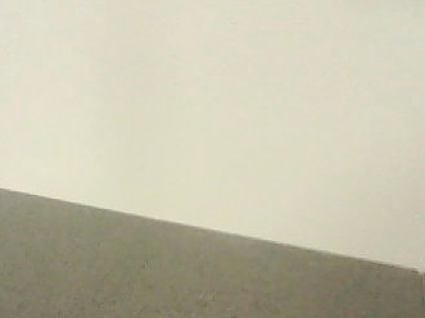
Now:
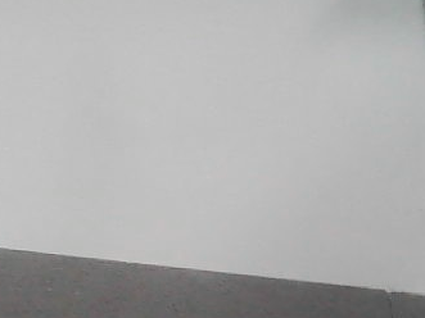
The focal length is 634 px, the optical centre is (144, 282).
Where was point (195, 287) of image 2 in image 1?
[224, 252]
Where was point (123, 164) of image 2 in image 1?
[163, 119]
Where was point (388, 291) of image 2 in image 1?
[421, 274]
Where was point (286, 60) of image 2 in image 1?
[346, 24]
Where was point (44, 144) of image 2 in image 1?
[84, 90]
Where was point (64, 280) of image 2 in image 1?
[92, 232]
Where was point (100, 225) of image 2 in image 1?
[133, 179]
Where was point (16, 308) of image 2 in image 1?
[42, 256]
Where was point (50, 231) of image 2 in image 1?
[82, 181]
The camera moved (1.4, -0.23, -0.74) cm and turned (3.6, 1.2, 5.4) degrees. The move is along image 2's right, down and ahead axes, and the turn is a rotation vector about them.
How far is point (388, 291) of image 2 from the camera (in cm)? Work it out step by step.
In image 1: (421, 274)
Lens distortion: small
Without the rotation = (421, 274) rotated by (-3.6, -1.2, -5.4) degrees = (405, 288)
Shift in x = 405 − 388 = 17 px
Pixels from centre = 405 − 144 = 261 px
Depth = (focal length × move right − pixels from centre × move ahead) / shift = (634 × 1.4 − 261 × (-0.74)) / 17 = (887.6 − (-193.14)) / 17 = 1080.74 / 17 = 63.6 cm
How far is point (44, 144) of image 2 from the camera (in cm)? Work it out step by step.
In image 1: (84, 90)
Lens distortion: small
Without the rotation = (84, 90) rotated by (-3.6, -1.2, -5.4) degrees = (56, 139)
Shift in x = 56 − 44 = 12 px
Pixels from centre = 56 − 144 = -88 px
Depth = (focal length × move right − pixels from centre × move ahead) / shift = (634 × 1.4 − (-88) × (-0.74)) / 12 = (887.6 − 65.12) / 12 = 822.48 / 12 = 68.5 cm
